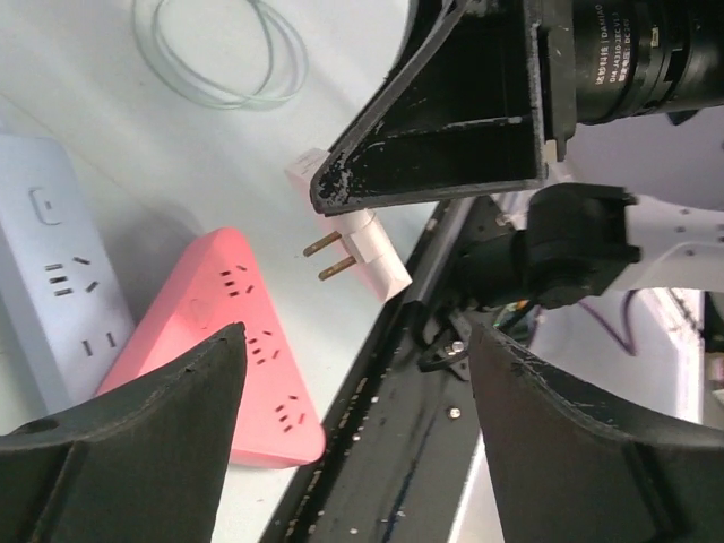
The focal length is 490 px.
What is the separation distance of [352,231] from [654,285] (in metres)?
0.286

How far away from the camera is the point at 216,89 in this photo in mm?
346

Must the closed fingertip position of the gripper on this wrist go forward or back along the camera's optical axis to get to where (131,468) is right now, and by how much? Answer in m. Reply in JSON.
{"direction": "back", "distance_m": 0.074}

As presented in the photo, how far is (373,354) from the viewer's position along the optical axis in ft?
1.262

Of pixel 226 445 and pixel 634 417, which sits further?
pixel 226 445

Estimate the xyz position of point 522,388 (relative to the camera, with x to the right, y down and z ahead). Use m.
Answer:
(0.033, 0.024, 0.100)

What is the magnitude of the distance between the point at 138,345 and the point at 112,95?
16.4cm

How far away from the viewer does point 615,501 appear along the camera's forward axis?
0.064 meters

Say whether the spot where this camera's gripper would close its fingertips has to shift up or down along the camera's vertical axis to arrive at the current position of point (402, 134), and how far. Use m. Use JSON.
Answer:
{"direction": "up", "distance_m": 0.068}

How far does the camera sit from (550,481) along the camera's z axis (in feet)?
0.283

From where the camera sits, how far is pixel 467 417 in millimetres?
421

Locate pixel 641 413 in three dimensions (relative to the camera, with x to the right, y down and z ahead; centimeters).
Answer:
(4.7, 2.4, 8.1)

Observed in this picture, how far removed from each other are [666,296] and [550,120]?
751 millimetres

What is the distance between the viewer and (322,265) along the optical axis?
371 mm

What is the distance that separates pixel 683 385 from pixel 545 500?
83.5cm

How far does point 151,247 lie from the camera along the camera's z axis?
0.957 ft

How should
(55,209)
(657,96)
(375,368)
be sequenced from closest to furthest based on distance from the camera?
(657,96), (55,209), (375,368)

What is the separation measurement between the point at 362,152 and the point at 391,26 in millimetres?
388

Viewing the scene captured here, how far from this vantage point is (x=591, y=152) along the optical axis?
26.24 inches

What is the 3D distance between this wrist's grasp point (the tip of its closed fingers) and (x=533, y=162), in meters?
0.086

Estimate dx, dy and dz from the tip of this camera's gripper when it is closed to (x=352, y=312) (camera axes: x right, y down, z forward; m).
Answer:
(-0.006, 0.013, 0.230)

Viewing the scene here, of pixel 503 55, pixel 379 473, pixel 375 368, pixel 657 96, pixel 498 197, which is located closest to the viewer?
pixel 503 55

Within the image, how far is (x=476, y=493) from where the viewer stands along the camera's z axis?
0.412m

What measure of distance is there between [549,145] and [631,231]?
0.220 metres

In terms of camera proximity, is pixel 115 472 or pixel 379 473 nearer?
pixel 115 472

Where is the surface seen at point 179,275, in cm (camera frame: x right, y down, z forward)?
(-10.1, 0.2, 26.8)

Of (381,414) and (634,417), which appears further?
(381,414)
